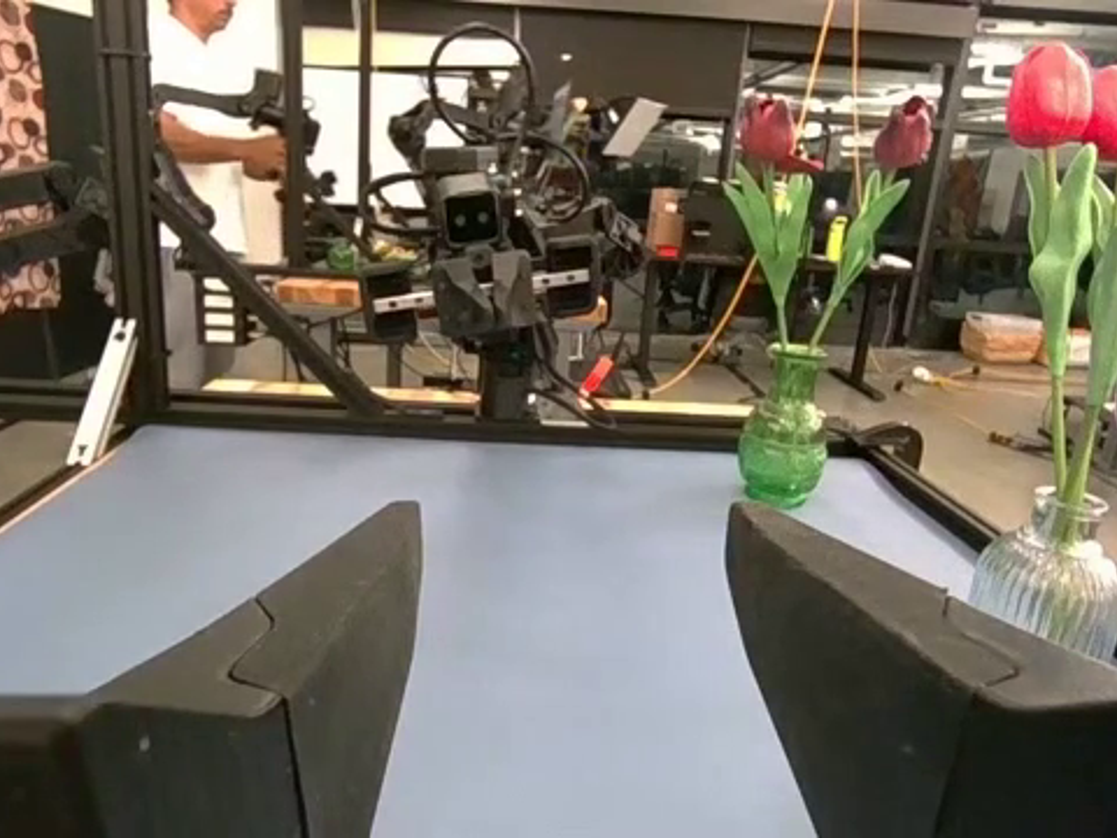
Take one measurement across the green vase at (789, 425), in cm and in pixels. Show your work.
Physical size ~ 6.1 cm
Edges: (745, 425), (822, 425)
Size in the image = 822 - 745 = 77 px
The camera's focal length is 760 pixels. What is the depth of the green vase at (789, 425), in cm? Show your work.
Distance = focal length * physical size / size in the image = 760 * 6.1 / 77 = 60.2 cm
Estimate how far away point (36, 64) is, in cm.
340.9
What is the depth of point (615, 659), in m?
0.423
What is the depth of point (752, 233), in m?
0.601
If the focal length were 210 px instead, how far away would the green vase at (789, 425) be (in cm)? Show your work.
Distance = focal length * physical size / size in the image = 210 * 6.1 / 77 = 16.6 cm
